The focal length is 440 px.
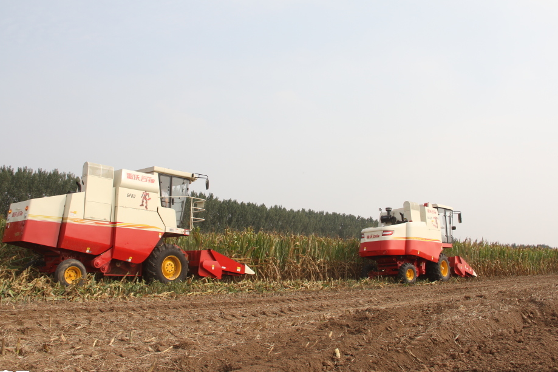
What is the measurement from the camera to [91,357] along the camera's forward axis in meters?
4.45

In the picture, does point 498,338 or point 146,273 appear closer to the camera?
point 498,338

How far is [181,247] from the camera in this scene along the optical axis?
13.1 metres

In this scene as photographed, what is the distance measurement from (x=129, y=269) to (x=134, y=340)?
5018 mm

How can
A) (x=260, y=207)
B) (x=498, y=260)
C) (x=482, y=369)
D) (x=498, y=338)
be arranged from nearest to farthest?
(x=482, y=369)
(x=498, y=338)
(x=498, y=260)
(x=260, y=207)

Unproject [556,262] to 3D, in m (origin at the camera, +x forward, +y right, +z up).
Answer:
(24.89, 15.60, -4.31)

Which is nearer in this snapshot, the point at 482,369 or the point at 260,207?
the point at 482,369

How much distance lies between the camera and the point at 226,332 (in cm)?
570

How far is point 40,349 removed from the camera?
4.64 metres

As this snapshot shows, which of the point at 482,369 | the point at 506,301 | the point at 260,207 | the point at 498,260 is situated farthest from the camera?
the point at 260,207

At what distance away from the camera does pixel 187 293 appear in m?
9.21

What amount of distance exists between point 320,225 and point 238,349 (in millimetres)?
43009

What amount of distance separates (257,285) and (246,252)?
219 centimetres

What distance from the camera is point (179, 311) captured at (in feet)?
23.3

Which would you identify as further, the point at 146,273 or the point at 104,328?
the point at 146,273

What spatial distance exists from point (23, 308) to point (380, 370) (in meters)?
5.50

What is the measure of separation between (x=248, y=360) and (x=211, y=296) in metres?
4.97

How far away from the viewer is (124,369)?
4.15 m

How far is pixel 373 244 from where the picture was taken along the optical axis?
45.1ft

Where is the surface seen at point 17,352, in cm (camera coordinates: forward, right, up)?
(447, -261, -166)

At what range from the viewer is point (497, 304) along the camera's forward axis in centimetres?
687

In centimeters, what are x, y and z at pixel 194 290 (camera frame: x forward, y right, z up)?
(961, -182, -227)

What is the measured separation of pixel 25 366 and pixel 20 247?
7166mm
